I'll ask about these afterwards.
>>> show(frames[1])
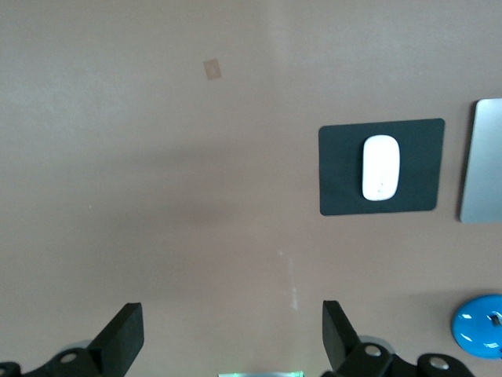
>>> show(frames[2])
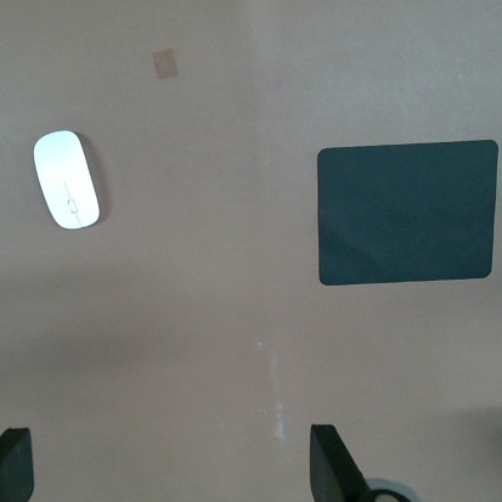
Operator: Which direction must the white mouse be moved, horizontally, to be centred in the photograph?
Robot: Right
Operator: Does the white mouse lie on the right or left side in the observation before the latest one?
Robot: Right
